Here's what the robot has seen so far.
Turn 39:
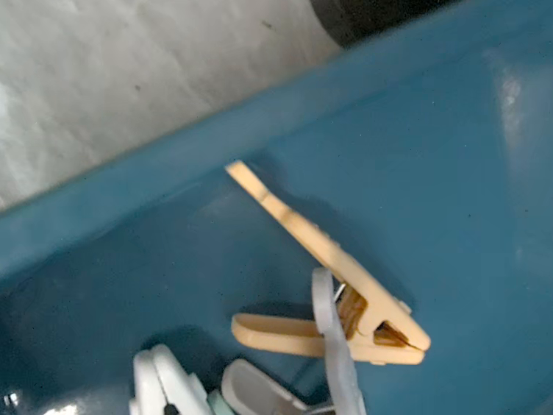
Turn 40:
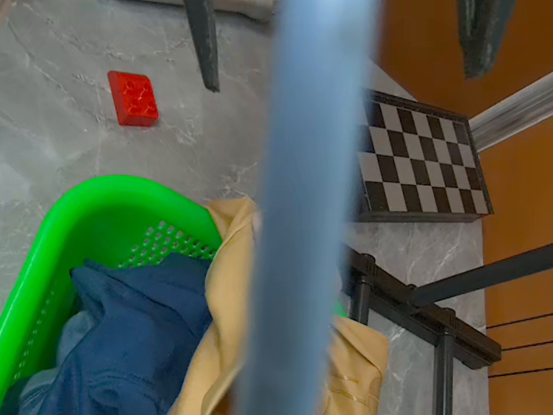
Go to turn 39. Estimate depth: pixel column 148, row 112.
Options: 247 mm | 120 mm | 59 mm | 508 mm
120 mm
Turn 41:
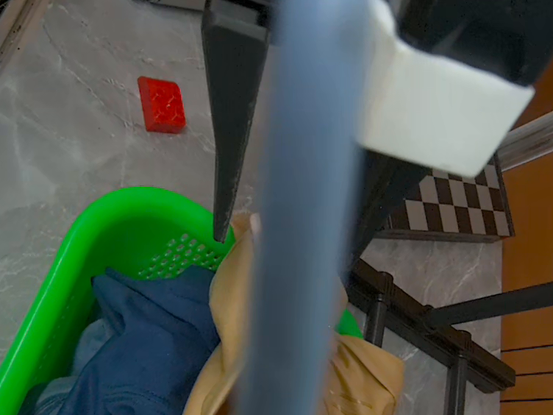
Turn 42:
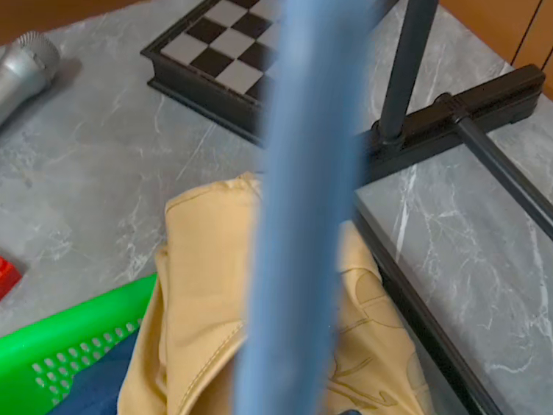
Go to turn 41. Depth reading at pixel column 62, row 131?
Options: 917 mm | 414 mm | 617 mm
414 mm
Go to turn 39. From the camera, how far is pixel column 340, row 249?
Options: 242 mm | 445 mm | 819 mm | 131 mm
131 mm
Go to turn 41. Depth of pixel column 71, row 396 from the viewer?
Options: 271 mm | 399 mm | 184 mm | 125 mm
271 mm
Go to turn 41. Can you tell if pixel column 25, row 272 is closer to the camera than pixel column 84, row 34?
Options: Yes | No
Yes
